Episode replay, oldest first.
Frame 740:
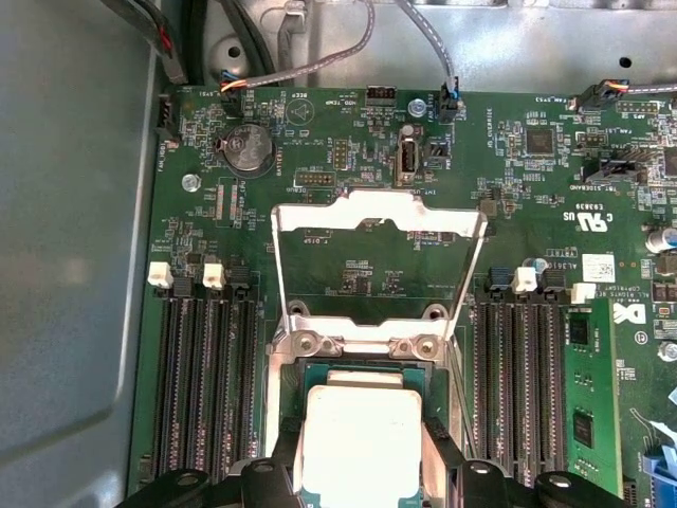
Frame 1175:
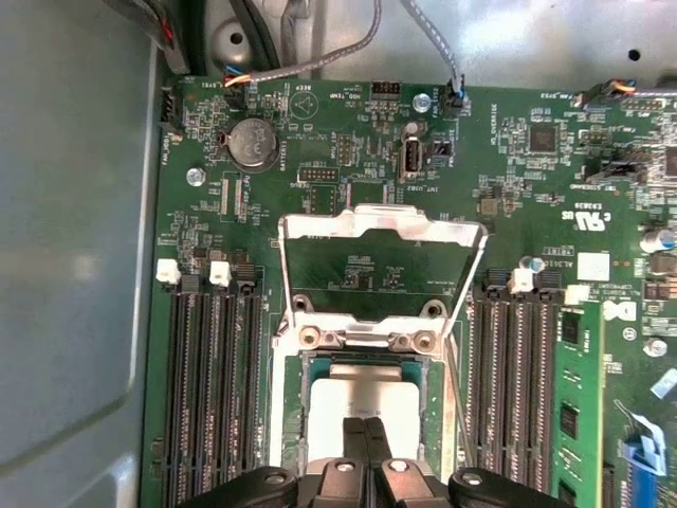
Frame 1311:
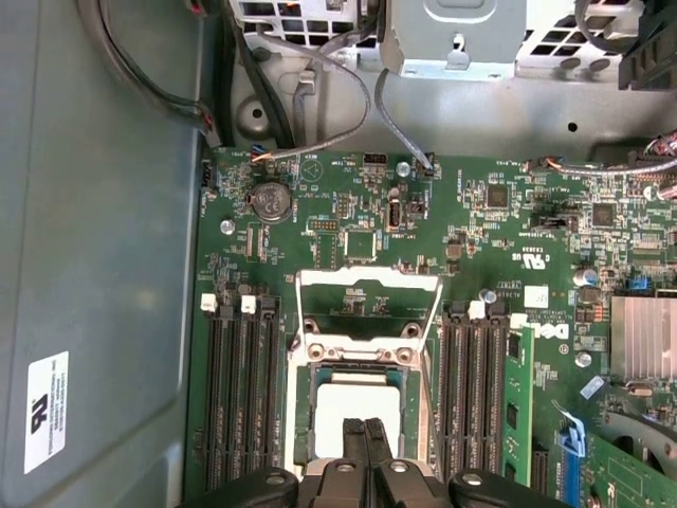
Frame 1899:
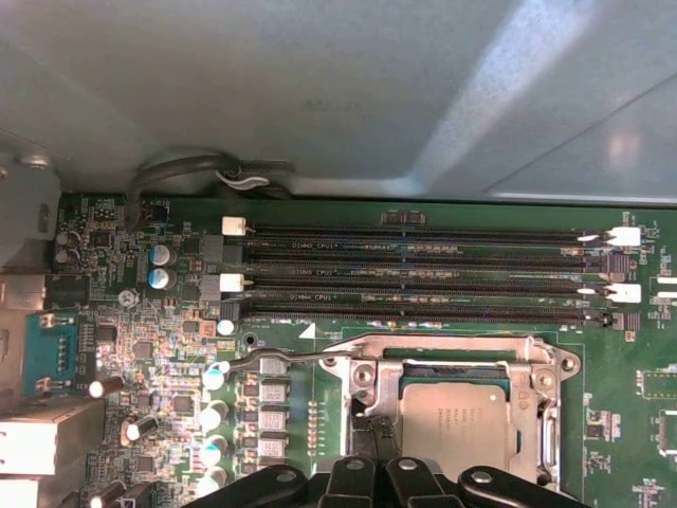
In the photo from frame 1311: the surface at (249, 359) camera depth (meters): 0.222
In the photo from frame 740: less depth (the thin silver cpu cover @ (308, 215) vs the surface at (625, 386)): thin silver cpu cover @ (308, 215)
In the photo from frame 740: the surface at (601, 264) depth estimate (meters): 0.169
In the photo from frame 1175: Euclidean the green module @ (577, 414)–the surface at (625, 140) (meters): 0.116
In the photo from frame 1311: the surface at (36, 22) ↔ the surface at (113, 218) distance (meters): 0.062
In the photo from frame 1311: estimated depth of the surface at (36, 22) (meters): 0.109
